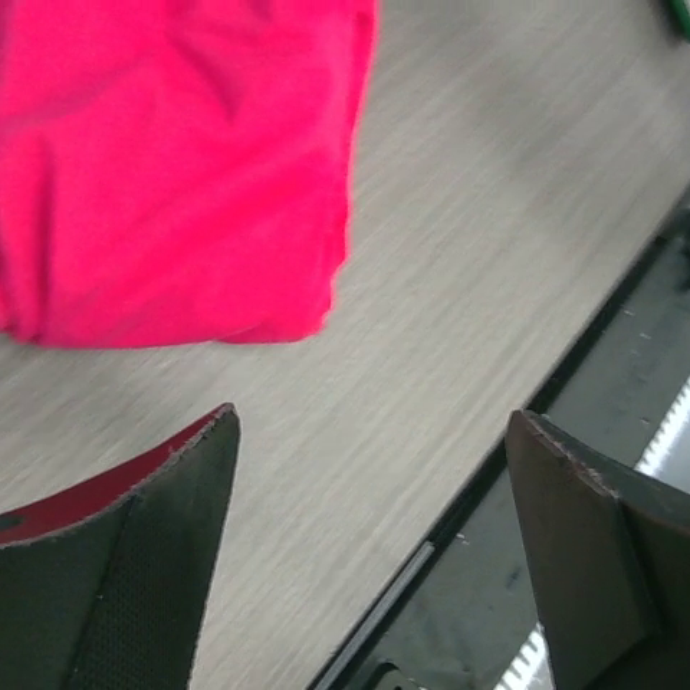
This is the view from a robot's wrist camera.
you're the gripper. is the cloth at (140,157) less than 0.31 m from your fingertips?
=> Yes.
